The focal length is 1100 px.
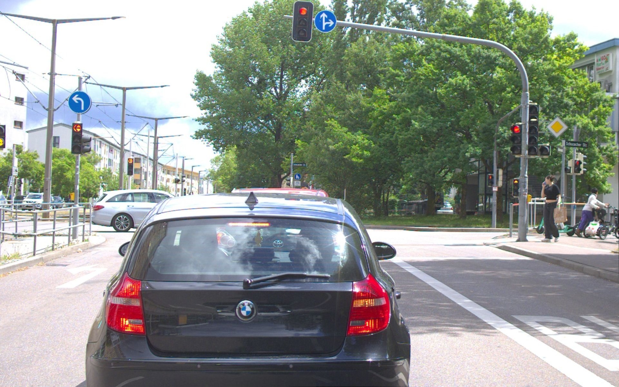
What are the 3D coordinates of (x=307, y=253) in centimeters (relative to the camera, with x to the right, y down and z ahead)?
(0, 39, 681)

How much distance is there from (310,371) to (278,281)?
18.0 inches

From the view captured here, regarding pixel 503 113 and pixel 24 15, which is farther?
pixel 503 113

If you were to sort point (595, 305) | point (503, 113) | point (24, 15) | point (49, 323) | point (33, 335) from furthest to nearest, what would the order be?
point (503, 113) → point (24, 15) → point (595, 305) → point (49, 323) → point (33, 335)

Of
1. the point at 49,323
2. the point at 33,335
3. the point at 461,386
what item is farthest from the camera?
the point at 49,323

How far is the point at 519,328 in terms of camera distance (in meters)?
11.8

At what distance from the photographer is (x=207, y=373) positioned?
520 cm

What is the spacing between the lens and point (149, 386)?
17.3ft

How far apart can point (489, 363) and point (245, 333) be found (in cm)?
465

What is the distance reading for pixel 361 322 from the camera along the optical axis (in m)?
5.40

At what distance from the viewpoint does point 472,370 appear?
9.02 meters

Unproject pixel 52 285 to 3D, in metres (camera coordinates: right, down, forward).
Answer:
(-3.71, 1.39, 16.08)

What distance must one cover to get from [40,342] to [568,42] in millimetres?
51107

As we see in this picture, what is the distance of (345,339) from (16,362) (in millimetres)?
4665

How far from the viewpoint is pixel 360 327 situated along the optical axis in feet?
17.9

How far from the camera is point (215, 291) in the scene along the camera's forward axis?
208 inches

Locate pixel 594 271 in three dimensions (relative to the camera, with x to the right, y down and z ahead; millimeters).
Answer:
(5066, 1428, 19514)

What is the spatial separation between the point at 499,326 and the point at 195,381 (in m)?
7.31

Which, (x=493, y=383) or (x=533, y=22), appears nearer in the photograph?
(x=493, y=383)

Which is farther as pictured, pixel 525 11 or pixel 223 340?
pixel 525 11

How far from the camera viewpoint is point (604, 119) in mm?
57687

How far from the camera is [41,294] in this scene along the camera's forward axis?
14.7 m

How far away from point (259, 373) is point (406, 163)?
6237 centimetres
